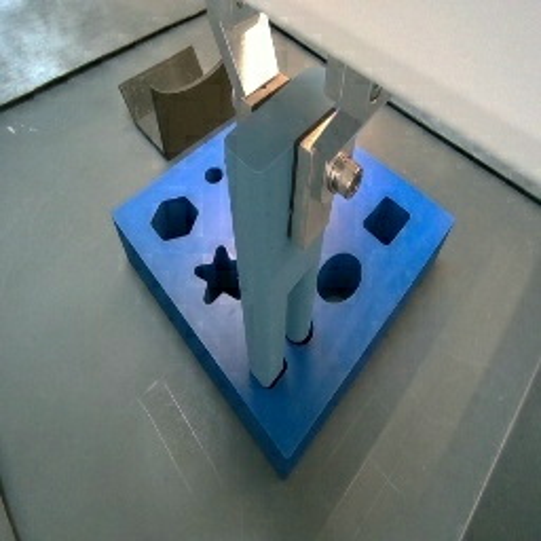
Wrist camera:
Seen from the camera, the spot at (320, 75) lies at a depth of 13 centimeters.
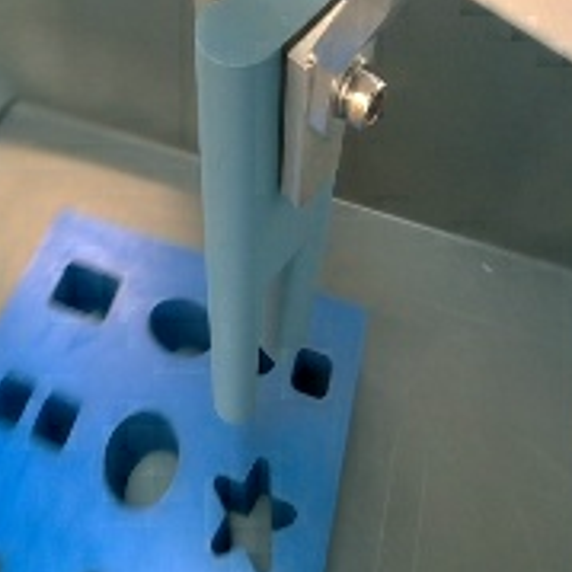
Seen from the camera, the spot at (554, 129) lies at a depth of 35 centimeters.
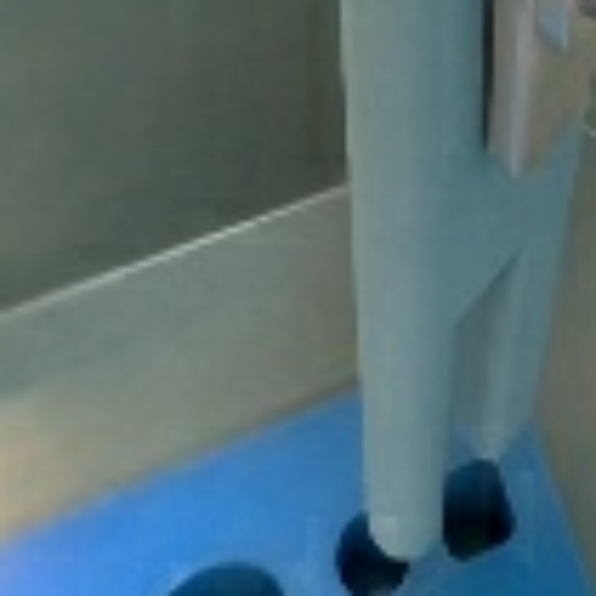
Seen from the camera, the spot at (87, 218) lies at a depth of 39 centimeters.
